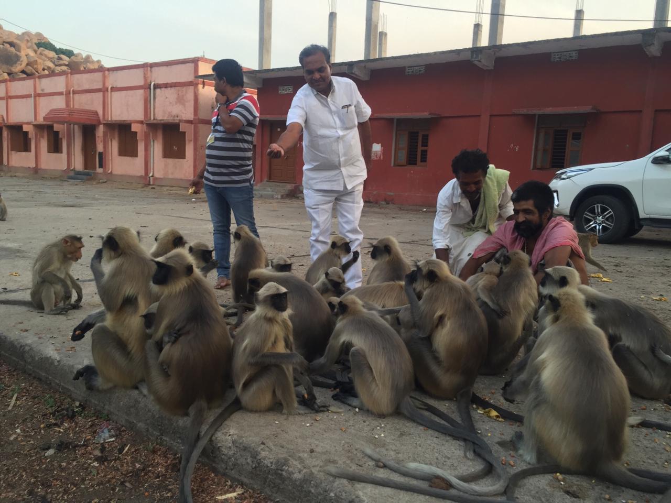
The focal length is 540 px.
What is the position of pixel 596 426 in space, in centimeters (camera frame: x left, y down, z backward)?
(-98, 66, -202)

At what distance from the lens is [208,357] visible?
8.32 feet

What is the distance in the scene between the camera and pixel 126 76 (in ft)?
81.9

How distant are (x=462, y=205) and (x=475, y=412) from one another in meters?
2.40

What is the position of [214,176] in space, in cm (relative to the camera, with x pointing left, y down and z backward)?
(114, -70, -504)

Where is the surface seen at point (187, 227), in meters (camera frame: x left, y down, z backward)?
(2.61, -0.42, -9.48)

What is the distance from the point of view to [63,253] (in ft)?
14.3

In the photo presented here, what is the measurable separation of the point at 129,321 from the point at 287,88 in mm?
16781

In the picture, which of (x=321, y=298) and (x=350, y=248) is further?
(x=350, y=248)

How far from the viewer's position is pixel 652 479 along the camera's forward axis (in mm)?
2070

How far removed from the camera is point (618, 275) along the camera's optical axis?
643cm

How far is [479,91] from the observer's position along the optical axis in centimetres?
1473

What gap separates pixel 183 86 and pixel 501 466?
75.6 feet

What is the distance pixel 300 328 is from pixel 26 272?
3717 mm

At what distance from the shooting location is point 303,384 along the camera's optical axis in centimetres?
265

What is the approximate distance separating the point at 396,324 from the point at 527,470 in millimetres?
1344

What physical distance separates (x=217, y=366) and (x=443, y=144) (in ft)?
45.7

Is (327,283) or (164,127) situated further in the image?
(164,127)

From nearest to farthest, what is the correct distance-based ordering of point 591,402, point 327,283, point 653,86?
1. point 591,402
2. point 327,283
3. point 653,86

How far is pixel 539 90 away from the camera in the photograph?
13812 mm

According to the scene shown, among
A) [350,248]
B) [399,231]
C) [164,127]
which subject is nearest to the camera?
[350,248]

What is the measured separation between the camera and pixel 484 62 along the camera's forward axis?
14055 millimetres
